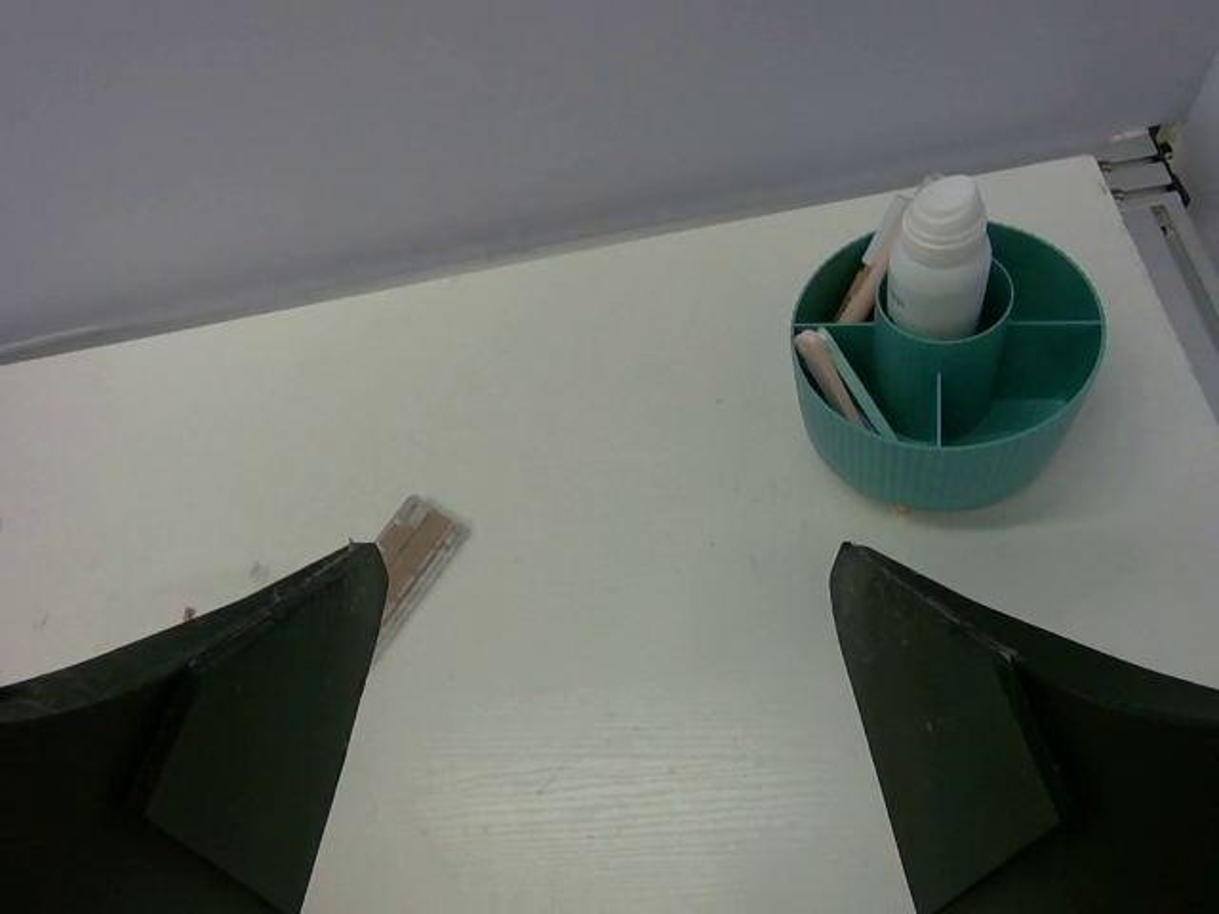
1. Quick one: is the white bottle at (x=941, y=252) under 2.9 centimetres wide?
no
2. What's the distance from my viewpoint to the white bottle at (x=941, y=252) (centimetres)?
About 31.8 centimetres from the camera.
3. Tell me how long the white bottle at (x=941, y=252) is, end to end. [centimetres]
Probably 7.3 centimetres.
